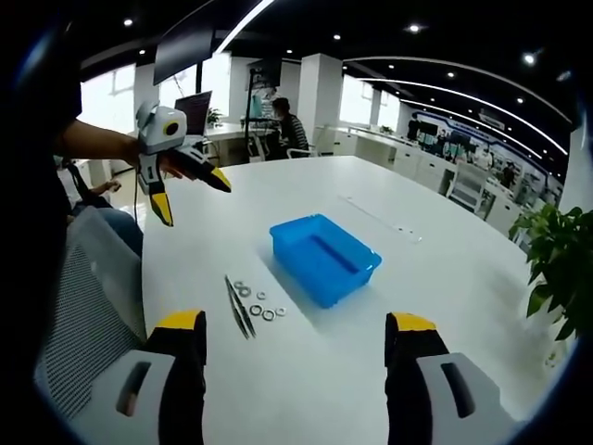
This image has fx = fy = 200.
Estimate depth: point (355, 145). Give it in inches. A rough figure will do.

115 inches

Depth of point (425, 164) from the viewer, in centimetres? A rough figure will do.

207 centimetres

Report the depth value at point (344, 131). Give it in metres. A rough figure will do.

3.05 metres

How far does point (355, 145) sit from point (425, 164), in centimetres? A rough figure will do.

124 centimetres

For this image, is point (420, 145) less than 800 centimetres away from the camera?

yes

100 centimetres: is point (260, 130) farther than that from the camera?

yes

